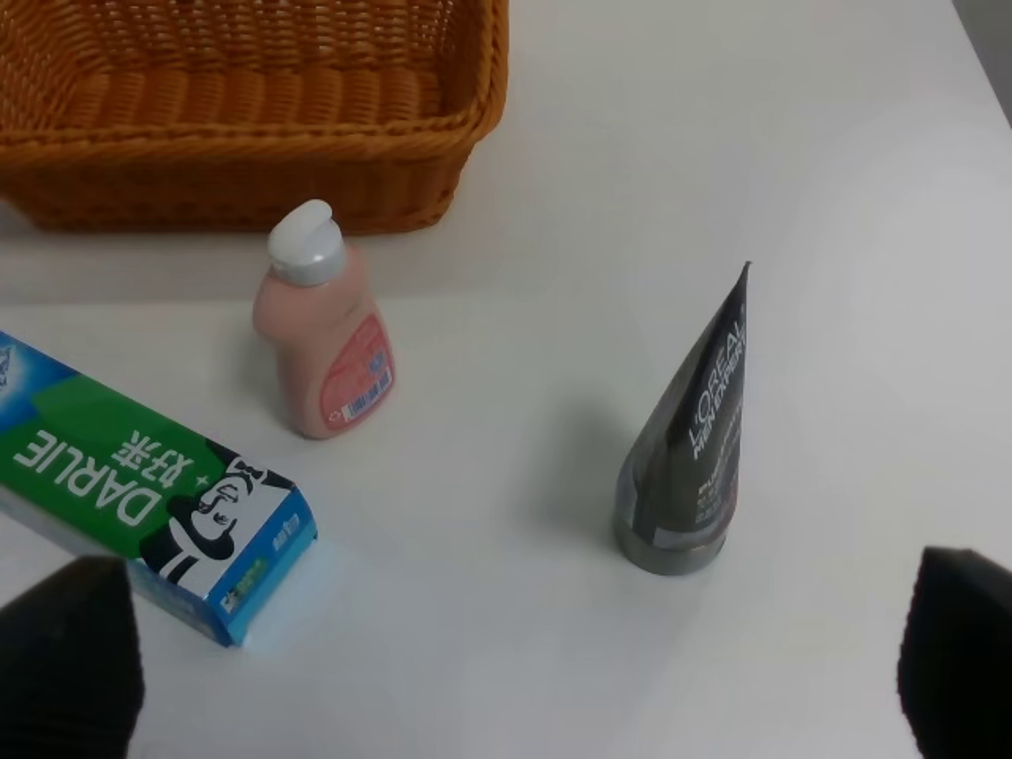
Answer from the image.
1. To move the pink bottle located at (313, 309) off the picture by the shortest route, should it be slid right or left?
left
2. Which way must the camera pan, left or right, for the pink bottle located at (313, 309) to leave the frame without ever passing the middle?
right
